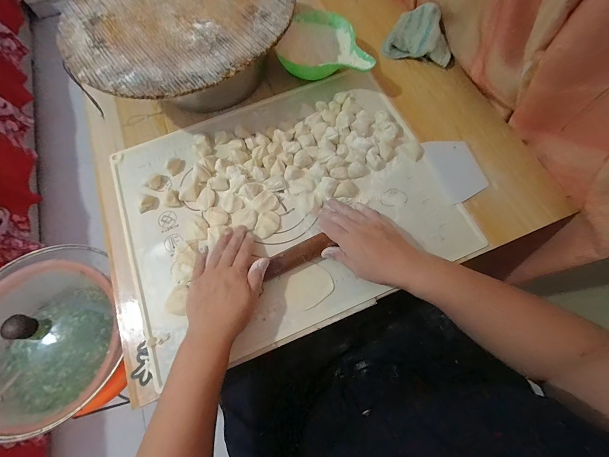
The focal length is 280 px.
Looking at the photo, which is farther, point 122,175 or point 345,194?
point 122,175

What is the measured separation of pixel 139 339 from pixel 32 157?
3.701 feet

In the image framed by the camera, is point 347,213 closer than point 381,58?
Yes

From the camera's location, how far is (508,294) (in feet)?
0.972

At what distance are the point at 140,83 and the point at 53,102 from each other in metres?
1.274

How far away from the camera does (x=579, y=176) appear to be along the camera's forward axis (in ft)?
1.323

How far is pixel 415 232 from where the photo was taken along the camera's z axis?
0.419m

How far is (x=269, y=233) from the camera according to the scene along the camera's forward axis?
42.1 centimetres

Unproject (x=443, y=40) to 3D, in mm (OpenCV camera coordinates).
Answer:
(259, -351, 516)

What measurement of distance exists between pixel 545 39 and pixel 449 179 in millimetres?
198

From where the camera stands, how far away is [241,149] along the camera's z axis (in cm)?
46.8

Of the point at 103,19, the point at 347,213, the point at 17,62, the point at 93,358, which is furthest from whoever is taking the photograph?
the point at 17,62

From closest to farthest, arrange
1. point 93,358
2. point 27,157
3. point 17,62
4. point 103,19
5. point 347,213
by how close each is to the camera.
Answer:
point 347,213 < point 103,19 < point 93,358 < point 27,157 < point 17,62

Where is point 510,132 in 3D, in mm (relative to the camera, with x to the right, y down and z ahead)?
(359, -168, 482)

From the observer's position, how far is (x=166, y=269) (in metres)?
0.415

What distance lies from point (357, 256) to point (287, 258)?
96 mm

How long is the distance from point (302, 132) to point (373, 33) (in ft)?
1.052

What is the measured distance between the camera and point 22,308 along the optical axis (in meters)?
0.556

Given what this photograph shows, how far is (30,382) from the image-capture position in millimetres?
515

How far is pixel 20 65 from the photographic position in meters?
1.186

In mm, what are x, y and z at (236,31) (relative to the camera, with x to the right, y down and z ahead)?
(-100, -291, 407)

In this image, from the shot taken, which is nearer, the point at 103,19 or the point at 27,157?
the point at 103,19

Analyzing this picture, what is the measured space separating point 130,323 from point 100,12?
0.483 m
